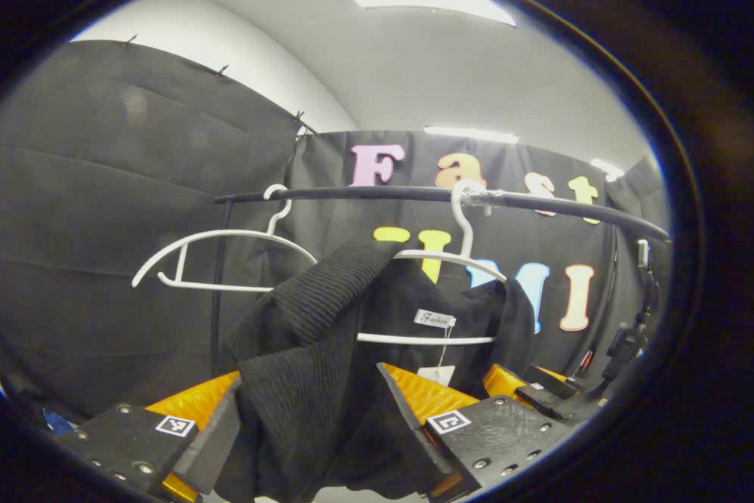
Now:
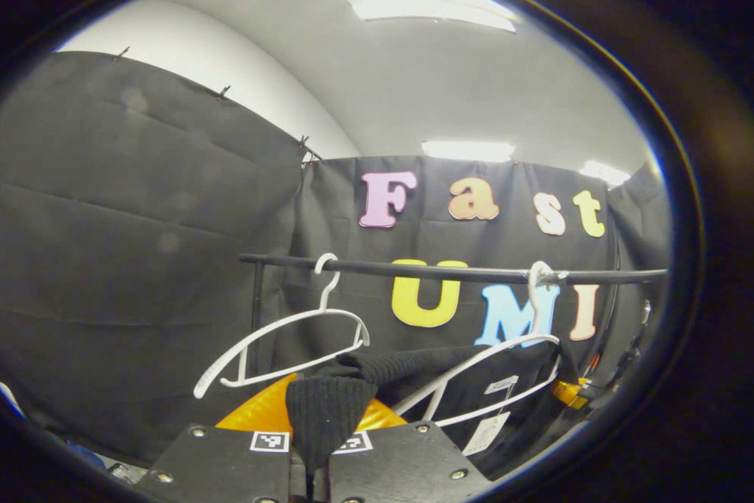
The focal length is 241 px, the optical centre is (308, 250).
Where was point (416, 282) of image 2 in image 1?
hidden
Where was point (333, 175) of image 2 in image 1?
[324, 147]
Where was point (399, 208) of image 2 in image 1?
[386, 178]
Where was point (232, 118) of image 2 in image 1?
[228, 94]
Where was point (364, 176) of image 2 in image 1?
[354, 148]
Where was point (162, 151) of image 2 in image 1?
[161, 119]
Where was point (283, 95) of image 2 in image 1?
[284, 74]
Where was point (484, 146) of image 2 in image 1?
[487, 134]
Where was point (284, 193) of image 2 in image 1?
[275, 161]
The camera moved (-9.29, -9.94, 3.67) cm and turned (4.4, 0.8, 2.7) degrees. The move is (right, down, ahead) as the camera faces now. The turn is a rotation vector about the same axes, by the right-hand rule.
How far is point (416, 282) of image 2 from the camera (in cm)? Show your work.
In image 1: hidden, so can't triangulate
Depth by eye ~ 93.5 cm
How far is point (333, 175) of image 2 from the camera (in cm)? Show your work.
In image 1: (324, 147)
Lens distortion: too large to triangulate
Depth by eye ~ 123.7 cm
